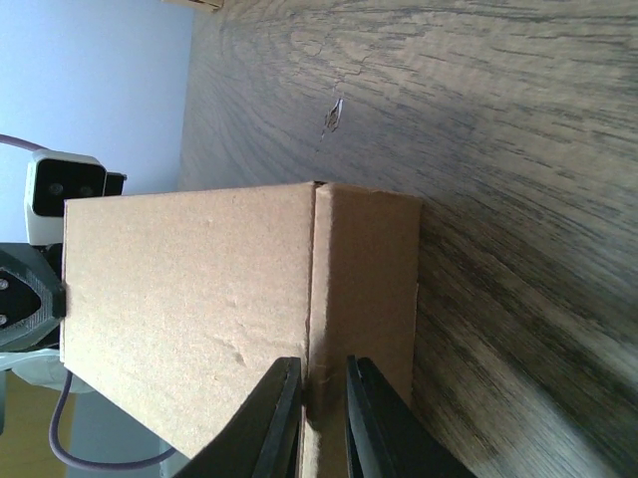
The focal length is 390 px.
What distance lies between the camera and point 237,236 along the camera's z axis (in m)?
0.114

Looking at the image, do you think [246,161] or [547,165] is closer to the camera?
[547,165]

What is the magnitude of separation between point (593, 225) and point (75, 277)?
222mm

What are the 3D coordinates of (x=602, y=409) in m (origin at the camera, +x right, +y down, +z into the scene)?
(0.059, 0.035, 0.079)

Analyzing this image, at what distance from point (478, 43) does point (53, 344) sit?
11.89 inches

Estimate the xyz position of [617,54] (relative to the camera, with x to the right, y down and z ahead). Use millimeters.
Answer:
(61, -38, 78)

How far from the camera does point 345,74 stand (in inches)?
6.87

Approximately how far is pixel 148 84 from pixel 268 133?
479 mm

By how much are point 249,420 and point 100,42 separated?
692 millimetres

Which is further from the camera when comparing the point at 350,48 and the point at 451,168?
the point at 350,48

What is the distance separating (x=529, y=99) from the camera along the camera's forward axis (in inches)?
3.73

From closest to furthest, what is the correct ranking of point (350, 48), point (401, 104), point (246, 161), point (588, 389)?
point (588, 389) < point (401, 104) < point (350, 48) < point (246, 161)

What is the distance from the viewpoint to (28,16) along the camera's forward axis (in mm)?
540

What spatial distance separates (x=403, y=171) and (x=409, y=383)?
0.072 m

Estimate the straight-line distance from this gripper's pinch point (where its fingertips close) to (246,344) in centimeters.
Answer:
2.7

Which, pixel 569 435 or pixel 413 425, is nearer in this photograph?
pixel 413 425

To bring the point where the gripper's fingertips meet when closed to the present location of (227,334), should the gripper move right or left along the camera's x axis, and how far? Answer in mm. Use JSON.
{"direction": "left", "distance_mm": 28}

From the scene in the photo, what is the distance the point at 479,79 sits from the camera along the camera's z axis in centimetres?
10.8

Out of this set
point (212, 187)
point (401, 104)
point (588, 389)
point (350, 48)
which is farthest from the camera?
point (212, 187)

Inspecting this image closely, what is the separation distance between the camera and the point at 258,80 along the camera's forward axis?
28.6cm

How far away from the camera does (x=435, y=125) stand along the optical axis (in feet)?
0.406

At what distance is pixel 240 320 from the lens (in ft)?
0.368

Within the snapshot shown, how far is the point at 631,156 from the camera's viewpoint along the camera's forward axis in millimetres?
76

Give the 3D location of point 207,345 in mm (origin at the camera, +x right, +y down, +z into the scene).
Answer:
(-35, 34, 123)

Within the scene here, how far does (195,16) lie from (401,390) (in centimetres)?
58.8

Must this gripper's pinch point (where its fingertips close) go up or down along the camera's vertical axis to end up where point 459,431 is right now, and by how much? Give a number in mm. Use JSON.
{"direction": "down", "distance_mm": 22}

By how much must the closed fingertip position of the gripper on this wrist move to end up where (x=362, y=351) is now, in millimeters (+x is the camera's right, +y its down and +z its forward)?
(10, -5, 8)
